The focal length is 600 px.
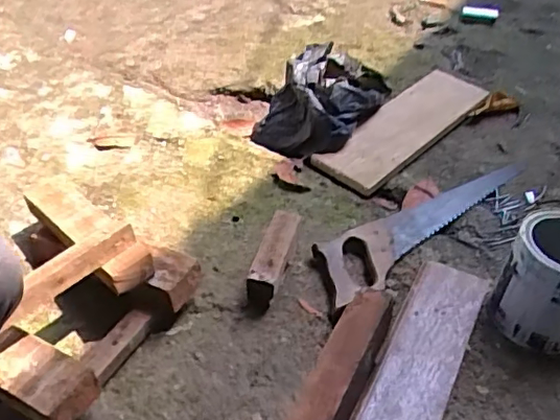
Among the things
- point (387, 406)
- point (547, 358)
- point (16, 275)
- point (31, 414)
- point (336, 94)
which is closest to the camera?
point (16, 275)

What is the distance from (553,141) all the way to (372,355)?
0.594 meters

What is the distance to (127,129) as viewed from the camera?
98.4cm

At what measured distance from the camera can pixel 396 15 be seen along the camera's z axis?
4.495 ft

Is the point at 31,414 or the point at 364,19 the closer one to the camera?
the point at 31,414

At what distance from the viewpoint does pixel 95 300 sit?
0.702m

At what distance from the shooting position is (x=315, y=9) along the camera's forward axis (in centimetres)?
134.6

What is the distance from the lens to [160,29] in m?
1.239

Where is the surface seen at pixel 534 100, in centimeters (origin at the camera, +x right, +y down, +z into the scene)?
(46.3, -19.9, 110.7)

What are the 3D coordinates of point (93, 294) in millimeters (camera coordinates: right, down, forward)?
(-221, 100, 702)

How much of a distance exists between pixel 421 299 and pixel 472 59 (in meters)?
0.694

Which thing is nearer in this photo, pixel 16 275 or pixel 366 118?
pixel 16 275

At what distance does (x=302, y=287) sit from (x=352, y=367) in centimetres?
17.9

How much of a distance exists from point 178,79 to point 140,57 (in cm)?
10.9

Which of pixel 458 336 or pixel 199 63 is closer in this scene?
pixel 458 336

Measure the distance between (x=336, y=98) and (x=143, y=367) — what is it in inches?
20.02

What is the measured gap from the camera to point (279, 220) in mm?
759

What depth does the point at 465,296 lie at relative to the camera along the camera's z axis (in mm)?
742

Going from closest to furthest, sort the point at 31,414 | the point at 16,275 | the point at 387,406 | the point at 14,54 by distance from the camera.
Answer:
the point at 16,275, the point at 31,414, the point at 387,406, the point at 14,54

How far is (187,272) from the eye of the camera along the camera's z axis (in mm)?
679

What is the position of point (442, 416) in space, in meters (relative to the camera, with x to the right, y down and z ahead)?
(0.168, 0.214, 0.626)

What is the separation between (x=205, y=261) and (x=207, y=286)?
0.043 meters

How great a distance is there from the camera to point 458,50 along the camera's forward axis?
1.259m
